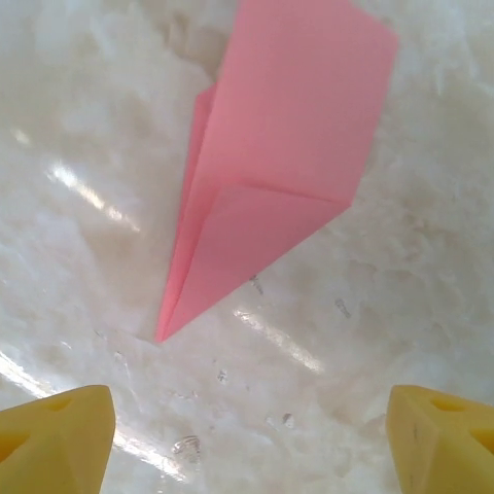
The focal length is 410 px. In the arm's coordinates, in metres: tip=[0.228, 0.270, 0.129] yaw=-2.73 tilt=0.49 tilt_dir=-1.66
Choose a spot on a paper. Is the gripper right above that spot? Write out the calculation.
Paper: at (284, 126)
Going straight down, the gripper lands at: (191, 313)
Gap right in the image ≈ 0.052 m
Gap up in the image ≈ 0.101 m
Image right, in the arm's axes = (cos(yaw), sin(yaw)) = (cos(-2.73), sin(-2.73)) = (-0.916, -0.400)
Image up, in the arm's axes = (-sin(yaw), cos(yaw)) = (0.400, -0.916)
Move = gap right · image right + gap up · image up = 0.052 · (-0.916, -0.400) + 0.101 · (0.400, -0.916) = (-0.007, -0.113) m
Goal = tip + move = (0.228, 0.270) + (-0.007, -0.113) = (0.221, 0.157) m
Length of the move = √((-0.007)² + (-0.113)²) = 0.113 m
Lined up (within 0.02 m)? 0.113 ≥ 0.02, so no
